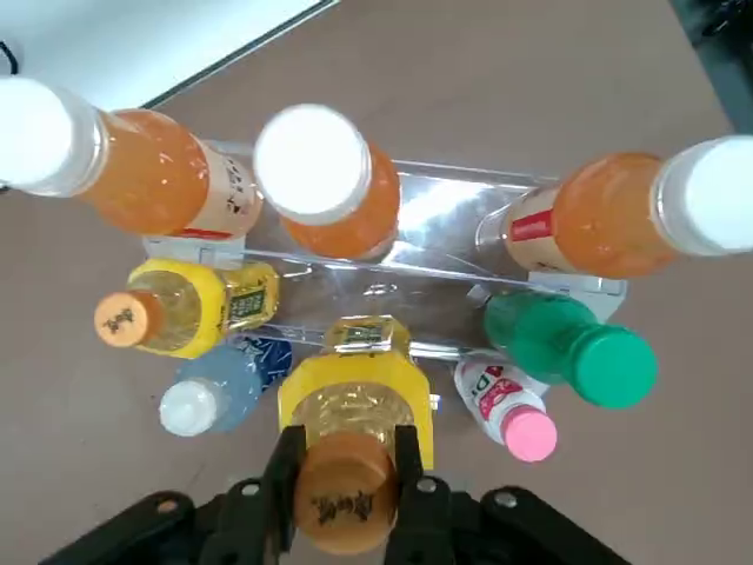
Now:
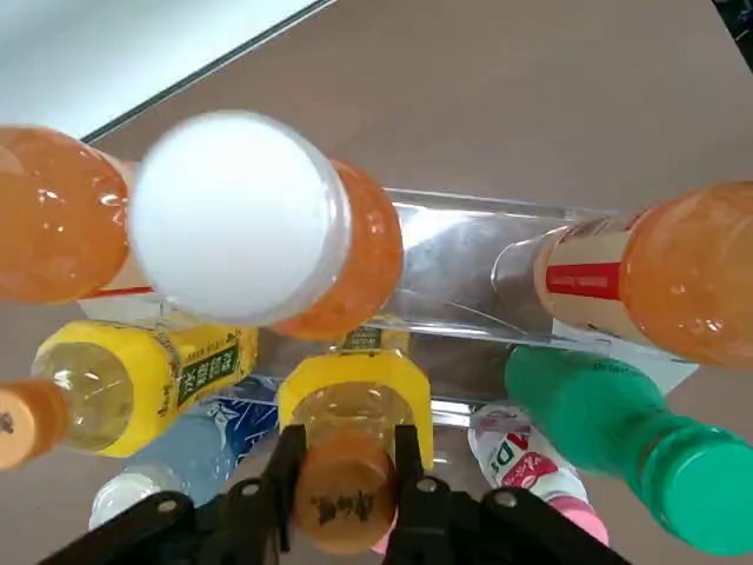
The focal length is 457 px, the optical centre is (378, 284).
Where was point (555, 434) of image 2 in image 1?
[517, 352]
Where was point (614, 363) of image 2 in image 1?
[563, 297]
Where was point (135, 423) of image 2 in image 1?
[202, 331]
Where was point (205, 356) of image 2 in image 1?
[244, 293]
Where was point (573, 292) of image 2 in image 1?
[527, 238]
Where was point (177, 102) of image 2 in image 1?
[202, 87]
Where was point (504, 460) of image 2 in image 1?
[481, 387]
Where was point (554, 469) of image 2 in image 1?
[520, 388]
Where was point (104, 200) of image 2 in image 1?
[192, 163]
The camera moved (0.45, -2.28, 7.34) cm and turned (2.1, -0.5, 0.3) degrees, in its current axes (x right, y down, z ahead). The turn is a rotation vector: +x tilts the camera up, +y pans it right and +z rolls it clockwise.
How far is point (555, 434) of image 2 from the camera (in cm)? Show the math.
Match in image 1: (517, 352)
Lens distortion: small
Without the rotation = (517, 352) rotated by (-2.1, 0.5, -0.3) degrees = (523, 369)
Disparity in y = 369 - 434 = -65 px
Pixels from centre = 369 - 284 = 85 px
Depth = (focal length * move down - pixels from centre * move ahead) / disparity = (457 * (-2.28) - 85 * 7.34) / (-65) = (-1041.96 - 623.9) / (-65) = -1665.86 / (-65) = 25.6 cm
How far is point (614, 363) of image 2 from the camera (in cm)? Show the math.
Match in image 1: (563, 297)
Lens distortion: small
Without the rotation = (563, 297) rotated by (-2.1, 0.5, -0.3) degrees = (568, 313)
Disparity in y = 313 - 363 = -50 px
Pixels from centre = 313 - 284 = 29 px
Depth = (focal length * move down - pixels from centre * move ahead) / disparity = (457 * (-2.28) - 29 * 7.34) / (-50) = (-1041.96 - 212.86) / (-50) = -1254.82 / (-50) = 25.1 cm
